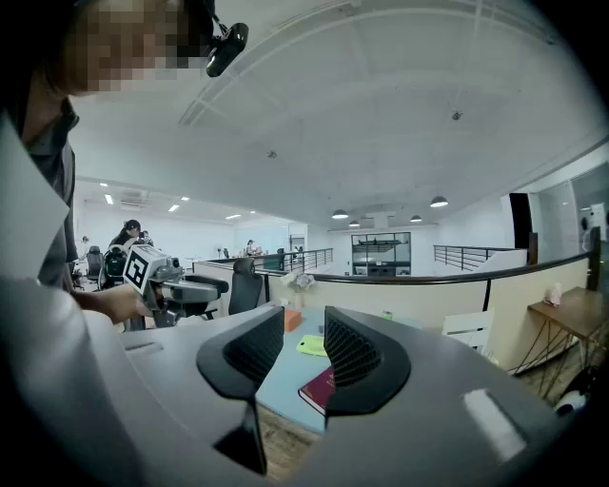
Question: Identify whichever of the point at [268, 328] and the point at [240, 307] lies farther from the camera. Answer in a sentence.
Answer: For the point at [268, 328] versus the point at [240, 307], the deeper object is the point at [240, 307].

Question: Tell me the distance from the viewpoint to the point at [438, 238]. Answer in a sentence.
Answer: The camera sees the point at [438, 238] at a depth of 17.0 ft.

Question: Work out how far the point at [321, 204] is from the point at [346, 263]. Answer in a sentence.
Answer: Measured point to point, the point at [321, 204] and the point at [346, 263] are 10.9 ft apart.

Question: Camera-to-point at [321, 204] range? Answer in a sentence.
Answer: Seen from the camera, the point at [321, 204] lies at a depth of 19.4 ft.

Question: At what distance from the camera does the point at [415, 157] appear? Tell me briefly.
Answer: The point at [415, 157] is at a depth of 9.6 ft.

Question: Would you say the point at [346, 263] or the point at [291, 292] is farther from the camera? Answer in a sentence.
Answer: Of the two, the point at [346, 263] and the point at [291, 292], the farther is the point at [346, 263].

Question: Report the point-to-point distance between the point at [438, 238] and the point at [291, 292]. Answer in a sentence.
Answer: The real-world distance between the point at [438, 238] and the point at [291, 292] is approximately 24.0 ft.

